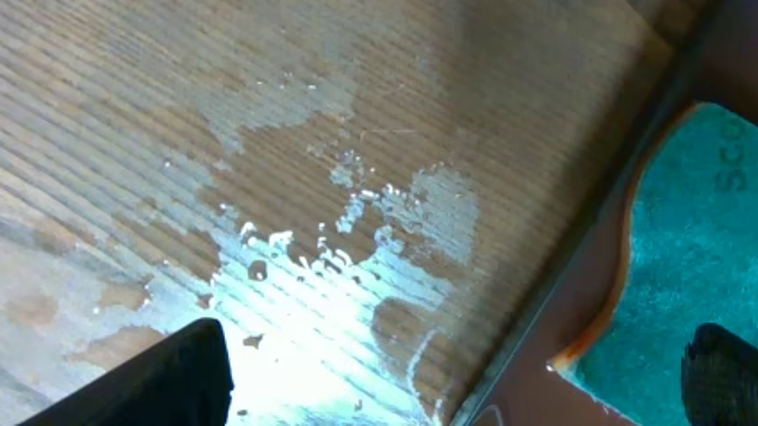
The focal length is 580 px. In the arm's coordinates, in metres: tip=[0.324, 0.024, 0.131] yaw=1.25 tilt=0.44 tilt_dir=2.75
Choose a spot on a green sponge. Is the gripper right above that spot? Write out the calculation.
Green sponge: at (735, 200)
Going straight down, the gripper lands at: (443, 225)
Error right in the picture ≈ 0.104 m
Error up in the picture ≈ 0.014 m
Picture right, in the arm's axes = (cos(yaw), sin(yaw)) = (cos(1.25), sin(1.25)) = (0.315, 0.949)
Picture up, in the arm's axes = (-sin(yaw), cos(yaw)) = (-0.949, 0.315)
Move = error right * picture right + error up * picture up = 0.104 * (0.315, 0.949) + 0.014 * (-0.949, 0.315) = (0.019, 0.103) m
Goal = tip + move = (0.324, 0.024) + (0.019, 0.103) = (0.343, 0.127) m
Length of the move = sqrt(0.019^2 + 0.103^2) = 0.105 m
Lined up (within 0.02 m)? 0.105 >= 0.02, so no
